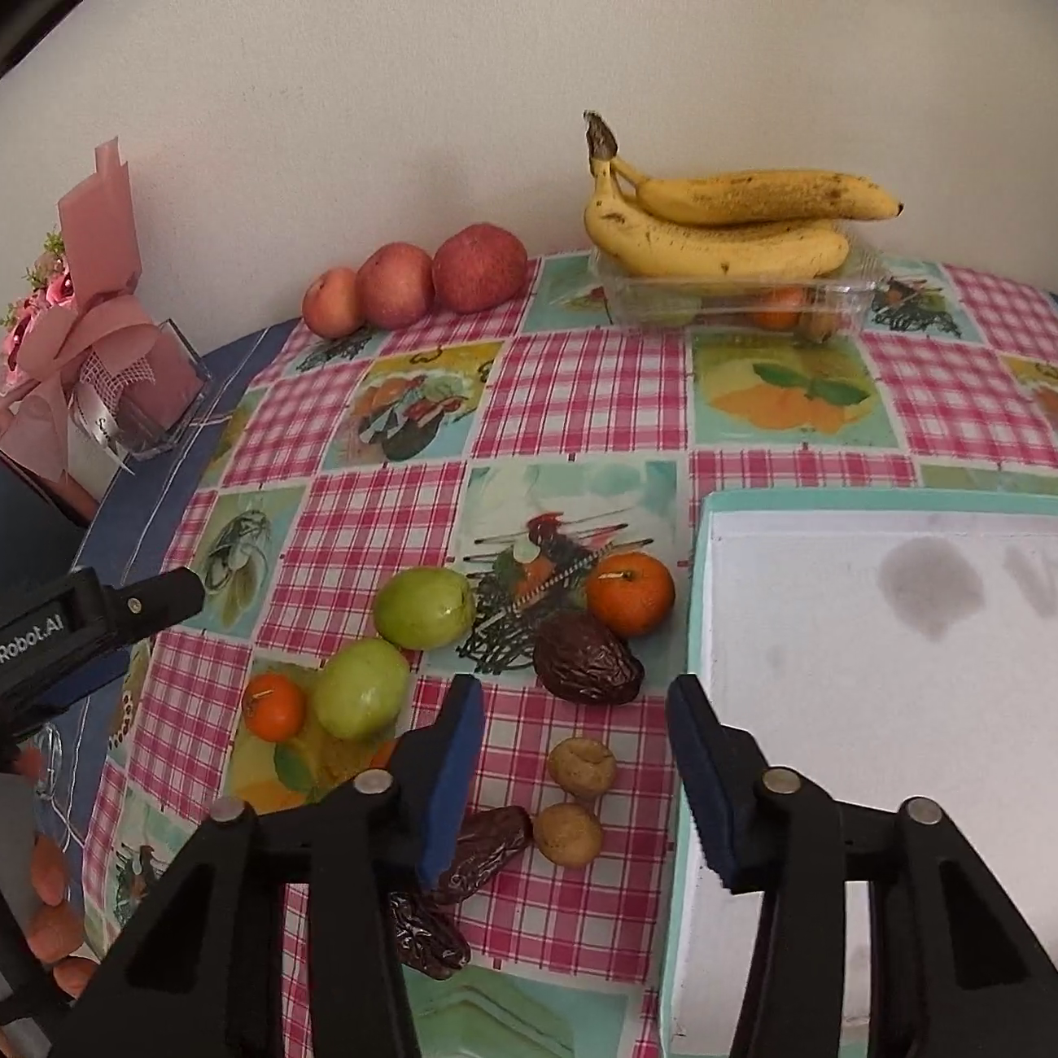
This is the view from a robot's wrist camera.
1. Which of the small brown round fruit at column 566, row 832 or the dark wrinkled fruit at column 583, row 662 sits with a smaller gap to the image's lower border?
The small brown round fruit.
2. Sorting the small brown round fruit at column 566, row 832 and the green fruit at column 426, row 604 by pixel row counted from the top, largest first, which ends up first in the list: the small brown round fruit at column 566, row 832 or the green fruit at column 426, row 604?
The small brown round fruit.
3. If something struck the white tray at column 990, row 655 on its left as seen in the photo, would the white tray at column 990, row 655 move toward the middle or the edge of the frame?
The edge.
